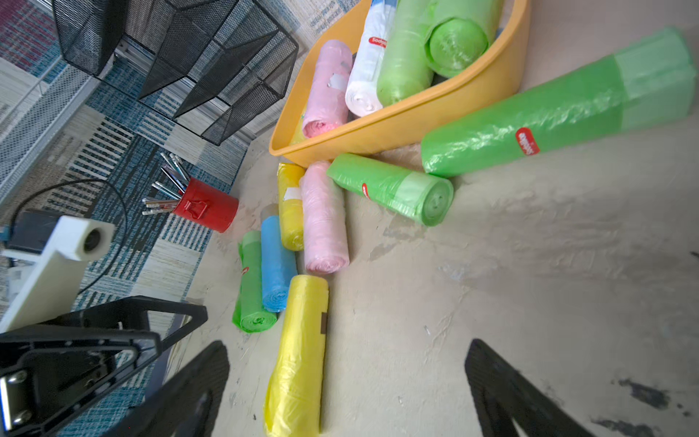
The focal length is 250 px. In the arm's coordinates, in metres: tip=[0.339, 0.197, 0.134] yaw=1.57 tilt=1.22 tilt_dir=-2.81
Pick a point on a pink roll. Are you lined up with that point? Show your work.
Pink roll: pixel (326, 252)
Going straight down, the gripper lands at: (463, 380)
Gap right in the image ≈ -0.100 m
Gap up in the image ≈ 0.112 m
Image right, in the arm's axes = (cos(yaw), sin(yaw)) = (cos(1.57), sin(1.57)) = (0.001, 1.000)
Image up, in the arm's axes = (-sin(yaw), cos(yaw)) = (-1.000, 0.001)
Move = gap right × image right + gap up × image up = -0.100 × (0.001, 1.000) + 0.112 × (-1.000, 0.001) = (-0.112, -0.100) m
Target = tip + move = (0.339, 0.197) + (-0.112, -0.100) = (0.227, 0.097) m
Length of the move = √((-0.112)² + (-0.100)²) = 0.150 m
Lined up (within 0.02 m)? 0.150 ≥ 0.02, so no
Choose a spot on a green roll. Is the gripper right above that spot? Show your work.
Green roll: pixel (418, 195)
Going straight down, the gripper lands at: (463, 380)
Gap right in the image ≈ 0.012 m, after correcting for the viewing angle (in raw pixels, the point is left of the landing spot)
Gap up in the image ≈ 0.123 m
Image right, in the arm's axes = (cos(yaw), sin(yaw)) = (cos(1.57), sin(1.57)) = (0.001, 1.000)
Image up, in the arm's axes = (-sin(yaw), cos(yaw)) = (-1.000, 0.001)
Move = gap right × image right + gap up × image up = 0.012 × (0.001, 1.000) + 0.123 × (-1.000, 0.001) = (-0.123, 0.012) m
Target = tip + move = (0.339, 0.197) + (-0.123, 0.012) = (0.216, 0.209) m
Length of the move = √((-0.123)² + 0.012²) = 0.124 m
Lined up (within 0.02 m)? 0.124 ≥ 0.02, so no
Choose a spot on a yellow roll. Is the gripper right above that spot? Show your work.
Yellow roll: pixel (292, 402)
Going straight down, the gripper lands at: (463, 380)
Gap right in the image ≈ -0.138 m
Gap up in the image ≈ -0.012 m
Image right, in the arm's axes = (cos(yaw), sin(yaw)) = (cos(1.57), sin(1.57)) = (0.001, 1.000)
Image up, in the arm's axes = (-sin(yaw), cos(yaw)) = (-1.000, 0.001)
Move = gap right × image right + gap up × image up = -0.138 × (0.001, 1.000) + (-0.012) × (-1.000, 0.001) = (0.012, -0.138) m
Target = tip + move = (0.339, 0.197) + (0.012, -0.138) = (0.351, 0.059) m
Length of the move = √(0.012² + (-0.138)²) = 0.139 m
Lined up (within 0.02 m)? 0.139 ≥ 0.02, so no
